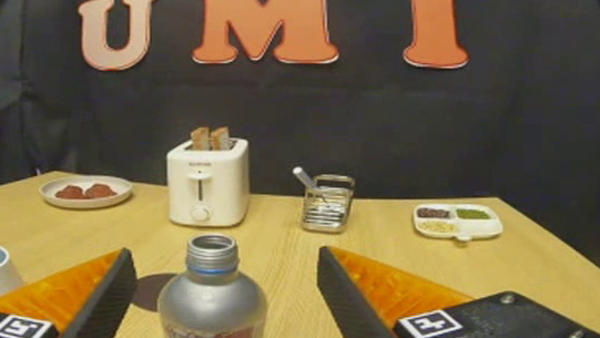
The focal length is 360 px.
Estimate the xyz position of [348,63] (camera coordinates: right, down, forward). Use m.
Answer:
(0.119, -0.268, 0.792)

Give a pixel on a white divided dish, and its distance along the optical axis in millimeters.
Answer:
[458, 221], 616 millimeters

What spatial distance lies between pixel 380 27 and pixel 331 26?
117mm

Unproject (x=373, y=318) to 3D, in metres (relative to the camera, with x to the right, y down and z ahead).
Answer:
(0.024, 0.051, 0.100)

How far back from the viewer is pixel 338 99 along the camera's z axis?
2.682 ft

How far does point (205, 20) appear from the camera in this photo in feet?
2.62

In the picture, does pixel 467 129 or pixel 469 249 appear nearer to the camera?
pixel 469 249

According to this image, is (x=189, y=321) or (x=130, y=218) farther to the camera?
(x=130, y=218)

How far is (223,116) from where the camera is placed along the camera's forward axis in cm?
86.2

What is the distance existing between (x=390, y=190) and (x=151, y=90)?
0.67 meters

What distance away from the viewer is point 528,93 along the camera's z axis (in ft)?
2.52

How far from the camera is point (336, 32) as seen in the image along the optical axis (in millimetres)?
775

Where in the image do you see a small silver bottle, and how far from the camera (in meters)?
(213, 315), 0.204 meters

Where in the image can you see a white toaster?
(209, 183)

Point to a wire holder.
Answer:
(326, 203)

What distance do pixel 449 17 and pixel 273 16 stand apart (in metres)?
0.43

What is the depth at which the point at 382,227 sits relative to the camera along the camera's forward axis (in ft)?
2.11

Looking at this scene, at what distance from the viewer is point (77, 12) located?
83.2 centimetres

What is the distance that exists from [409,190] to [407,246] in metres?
0.32

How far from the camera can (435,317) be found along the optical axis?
89 mm

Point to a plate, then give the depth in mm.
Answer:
(85, 192), 680 mm
